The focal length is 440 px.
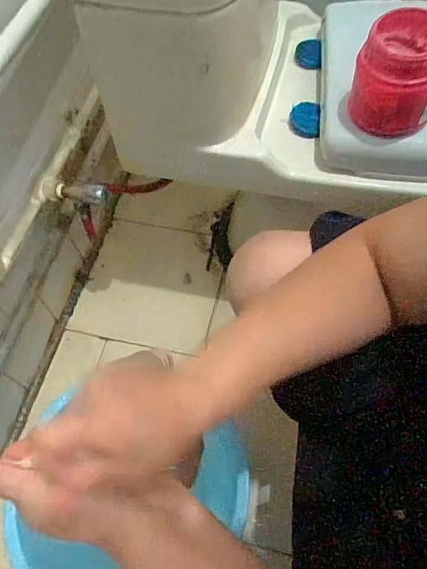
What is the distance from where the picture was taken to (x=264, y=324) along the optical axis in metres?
0.343

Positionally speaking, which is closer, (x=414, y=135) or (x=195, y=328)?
(x=414, y=135)

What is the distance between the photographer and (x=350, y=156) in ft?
1.883

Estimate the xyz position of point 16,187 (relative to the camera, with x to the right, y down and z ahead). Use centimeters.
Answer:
(-30.6, -15.0, 69.3)

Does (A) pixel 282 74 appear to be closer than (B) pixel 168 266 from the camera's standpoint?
Yes

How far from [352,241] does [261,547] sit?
1.903 feet

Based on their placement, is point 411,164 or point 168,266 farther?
point 168,266

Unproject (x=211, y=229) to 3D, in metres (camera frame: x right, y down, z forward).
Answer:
(-0.006, -0.131, 1.046)

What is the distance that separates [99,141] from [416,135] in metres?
0.570

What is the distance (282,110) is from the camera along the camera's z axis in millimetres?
647

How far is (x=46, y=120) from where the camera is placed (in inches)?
32.68

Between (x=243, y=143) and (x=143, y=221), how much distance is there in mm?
535

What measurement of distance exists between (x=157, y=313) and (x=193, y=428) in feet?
2.230

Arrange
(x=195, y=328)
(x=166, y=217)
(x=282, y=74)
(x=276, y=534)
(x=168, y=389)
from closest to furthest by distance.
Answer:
(x=168, y=389) → (x=282, y=74) → (x=276, y=534) → (x=195, y=328) → (x=166, y=217)

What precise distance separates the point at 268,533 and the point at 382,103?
0.673 m

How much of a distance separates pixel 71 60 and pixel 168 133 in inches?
11.73

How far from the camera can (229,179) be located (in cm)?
62.0

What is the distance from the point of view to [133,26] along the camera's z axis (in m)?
0.463

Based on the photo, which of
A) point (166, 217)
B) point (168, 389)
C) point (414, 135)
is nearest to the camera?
point (168, 389)

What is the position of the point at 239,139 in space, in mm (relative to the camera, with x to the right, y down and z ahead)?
(35, -197, 600)

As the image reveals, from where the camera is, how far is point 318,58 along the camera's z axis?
27.90 inches

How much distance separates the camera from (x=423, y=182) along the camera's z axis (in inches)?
22.58

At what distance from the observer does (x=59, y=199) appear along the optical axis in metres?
0.732
